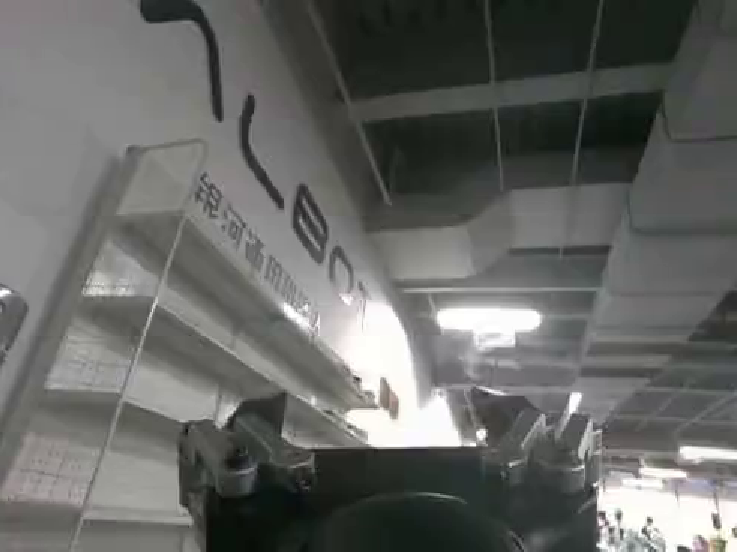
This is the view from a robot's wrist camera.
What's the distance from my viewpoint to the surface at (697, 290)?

4.69 m

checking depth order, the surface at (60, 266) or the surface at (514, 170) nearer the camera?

the surface at (60, 266)

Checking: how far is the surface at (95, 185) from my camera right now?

1.80 m

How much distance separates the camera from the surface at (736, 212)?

3.65 m

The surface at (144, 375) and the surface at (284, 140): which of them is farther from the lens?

the surface at (284, 140)

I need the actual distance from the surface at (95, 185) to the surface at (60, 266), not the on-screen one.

0.34 m

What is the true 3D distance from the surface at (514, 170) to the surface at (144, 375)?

3.61 m

